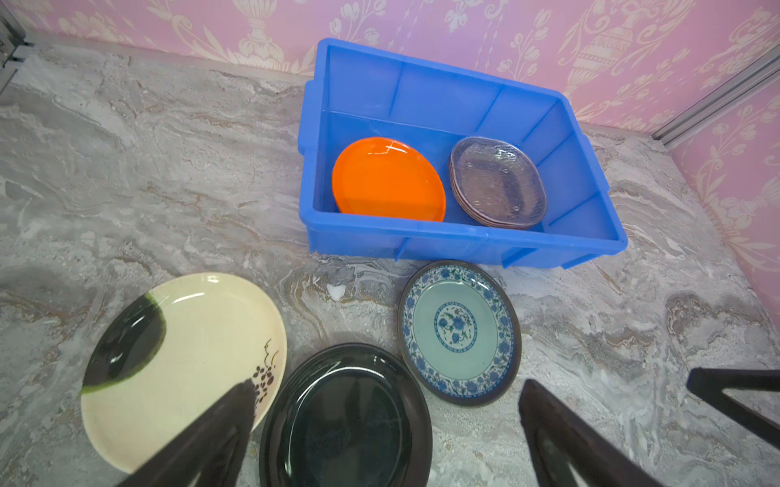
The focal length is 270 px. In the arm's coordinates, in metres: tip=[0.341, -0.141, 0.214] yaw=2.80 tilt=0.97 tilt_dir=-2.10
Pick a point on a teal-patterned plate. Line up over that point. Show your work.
Teal-patterned plate: pixel (459, 328)
Where the gripper would land: (336, 391)
Gap right in the picture ≈ 0.140 m
Gap up in the picture ≈ 0.060 m
Picture right, in the arm's axes = (cos(yaw), sin(yaw)) = (cos(2.80), sin(2.80)) = (-0.942, 0.335)
Picture up, in the arm's axes = (-sin(yaw), cos(yaw)) = (-0.335, -0.942)
Move = gap right · picture right + gap up · picture up = 0.140 · (-0.942, 0.335) + 0.060 · (-0.335, -0.942) = (-0.152, -0.010) m
New position = tip + move = (0.341, -0.141) + (-0.152, -0.010) = (0.189, -0.151) m
Distance to move = √((-0.152)² + (-0.010)²) = 0.152 m
Lined up before the move (within 0.02 m)? 0.152 ≥ 0.02, so no
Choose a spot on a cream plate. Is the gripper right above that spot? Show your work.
Cream plate: pixel (198, 335)
Where the gripper would land: (336, 391)
Gap right in the picture ≈ -0.131 m
Gap up in the picture ≈ 0.044 m
Picture right, in the arm's axes = (cos(yaw), sin(yaw)) = (cos(2.80), sin(2.80)) = (-0.942, 0.335)
Picture up, in the arm's axes = (-sin(yaw), cos(yaw)) = (-0.335, -0.942)
Move = gap right · picture right + gap up · picture up = -0.131 · (-0.942, 0.335) + 0.044 · (-0.335, -0.942) = (0.109, -0.085) m
New position = tip + move = (0.341, -0.141) + (0.109, -0.085) = (0.450, -0.226) m
Distance to move = √(0.109² + (-0.085)²) = 0.138 m
Lined up (within 0.02 m)? 0.138 ≥ 0.02, so no
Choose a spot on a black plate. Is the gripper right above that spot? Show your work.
Black plate: pixel (347, 420)
Where the gripper would land: (336, 391)
Gap right in the picture ≈ 0.013 m
Gap up in the picture ≈ -0.023 m
Picture right, in the arm's axes = (cos(yaw), sin(yaw)) = (cos(2.80), sin(2.80)) = (-0.942, 0.335)
Picture up, in the arm's axes = (-sin(yaw), cos(yaw)) = (-0.335, -0.942)
Move = gap right · picture right + gap up · picture up = 0.013 · (-0.942, 0.335) + (-0.023) · (-0.335, -0.942) = (-0.005, 0.026) m
New position = tip + move = (0.341, -0.141) + (-0.005, 0.026) = (0.336, -0.115) m
Distance to move = √((-0.005)² + 0.026²) = 0.026 m
Lined up (within 0.02 m)? 0.026 ≥ 0.02, so no
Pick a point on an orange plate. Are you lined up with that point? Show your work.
Orange plate: pixel (386, 179)
Where the gripper would land: (336, 391)
Gap right in the picture ≈ 0.046 m
Gap up in the picture ≈ 0.233 m
Picture right, in the arm's axes = (cos(yaw), sin(yaw)) = (cos(2.80), sin(2.80)) = (-0.942, 0.335)
Picture up, in the arm's axes = (-sin(yaw), cos(yaw)) = (-0.335, -0.942)
Move = gap right · picture right + gap up · picture up = 0.046 · (-0.942, 0.335) + 0.233 · (-0.335, -0.942) = (-0.121, -0.204) m
New position = tip + move = (0.341, -0.141) + (-0.121, -0.204) = (0.220, -0.345) m
Distance to move = √((-0.121)² + (-0.204)²) = 0.237 m
Lined up (within 0.02 m)? 0.237 ≥ 0.02, so no
